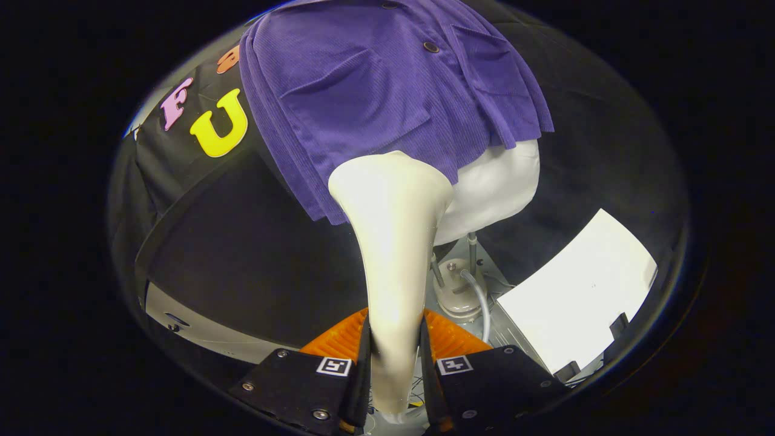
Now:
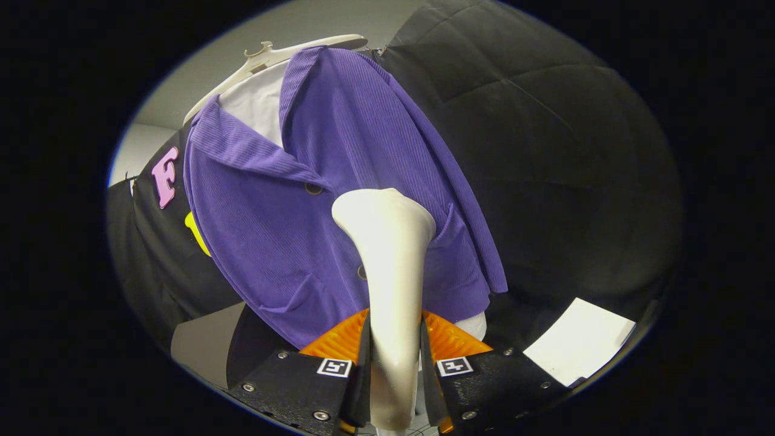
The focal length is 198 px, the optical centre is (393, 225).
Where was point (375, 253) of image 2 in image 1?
moved
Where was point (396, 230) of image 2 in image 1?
moved
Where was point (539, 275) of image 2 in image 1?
[560, 180]
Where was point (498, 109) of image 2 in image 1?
[518, 34]
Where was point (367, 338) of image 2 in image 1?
on the gripper
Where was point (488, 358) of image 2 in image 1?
on the gripper
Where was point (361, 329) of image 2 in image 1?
on the gripper
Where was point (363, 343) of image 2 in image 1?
on the gripper
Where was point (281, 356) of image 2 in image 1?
on the gripper
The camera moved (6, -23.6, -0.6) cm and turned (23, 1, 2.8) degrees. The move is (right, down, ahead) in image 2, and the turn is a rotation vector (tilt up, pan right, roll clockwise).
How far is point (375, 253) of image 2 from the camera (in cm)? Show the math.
Match in image 1: it moved, so can't triangulate
Depth by eye ≈ 12.6 cm
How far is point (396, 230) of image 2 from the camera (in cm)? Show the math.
Match in image 1: it moved, so can't triangulate
Depth by eye ≈ 12.7 cm
